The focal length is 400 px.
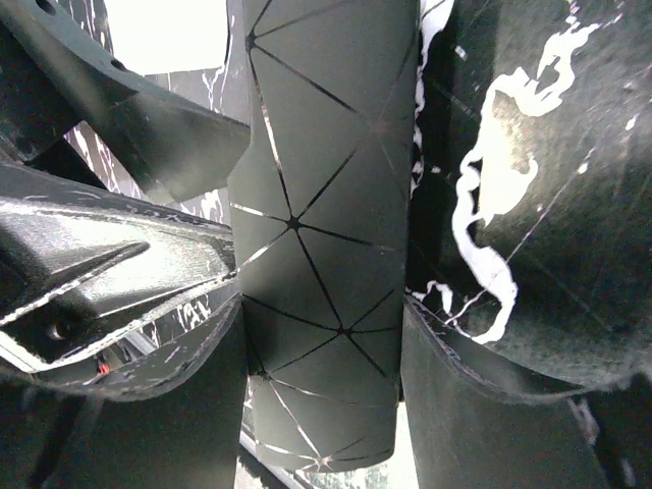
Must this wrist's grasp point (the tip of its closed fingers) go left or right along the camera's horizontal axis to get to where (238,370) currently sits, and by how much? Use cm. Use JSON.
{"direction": "left", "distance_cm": 2.5}

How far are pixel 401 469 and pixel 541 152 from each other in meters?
0.15

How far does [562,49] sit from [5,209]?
0.498ft

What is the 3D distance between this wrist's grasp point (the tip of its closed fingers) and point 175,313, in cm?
21.4

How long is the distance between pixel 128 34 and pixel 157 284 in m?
0.22

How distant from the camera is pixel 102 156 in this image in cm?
34.5

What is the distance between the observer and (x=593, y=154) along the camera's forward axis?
0.10 metres

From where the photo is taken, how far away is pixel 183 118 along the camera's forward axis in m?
0.17

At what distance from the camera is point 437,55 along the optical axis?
0.13m

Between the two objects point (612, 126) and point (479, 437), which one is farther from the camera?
point (612, 126)

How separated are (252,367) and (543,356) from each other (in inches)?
3.72

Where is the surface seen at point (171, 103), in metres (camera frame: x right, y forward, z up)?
(-0.066, 0.166, 0.061)

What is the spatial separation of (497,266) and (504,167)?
3.2 cm

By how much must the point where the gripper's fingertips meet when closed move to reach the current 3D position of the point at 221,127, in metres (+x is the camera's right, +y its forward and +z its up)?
(-0.045, 0.024, 0.072)

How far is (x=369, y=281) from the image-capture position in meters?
0.12

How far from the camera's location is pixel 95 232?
0.12 meters

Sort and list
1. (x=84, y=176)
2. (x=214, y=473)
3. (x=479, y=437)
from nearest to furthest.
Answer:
(x=479, y=437) < (x=214, y=473) < (x=84, y=176)

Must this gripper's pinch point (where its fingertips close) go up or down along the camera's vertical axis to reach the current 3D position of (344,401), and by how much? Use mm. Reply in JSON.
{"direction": "down", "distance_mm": 31}

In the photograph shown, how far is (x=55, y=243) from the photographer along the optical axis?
0.387 ft

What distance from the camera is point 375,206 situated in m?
0.11

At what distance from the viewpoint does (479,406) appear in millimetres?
66

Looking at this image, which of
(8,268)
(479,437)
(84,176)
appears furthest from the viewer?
(84,176)

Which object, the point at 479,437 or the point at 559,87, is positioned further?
the point at 559,87

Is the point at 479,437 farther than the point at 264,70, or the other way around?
the point at 264,70

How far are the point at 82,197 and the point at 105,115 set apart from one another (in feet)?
0.25

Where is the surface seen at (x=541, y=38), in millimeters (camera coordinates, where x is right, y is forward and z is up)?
(57, 106, 57)

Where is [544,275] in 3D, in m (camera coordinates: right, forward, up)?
(0.065, 0.121, -0.008)
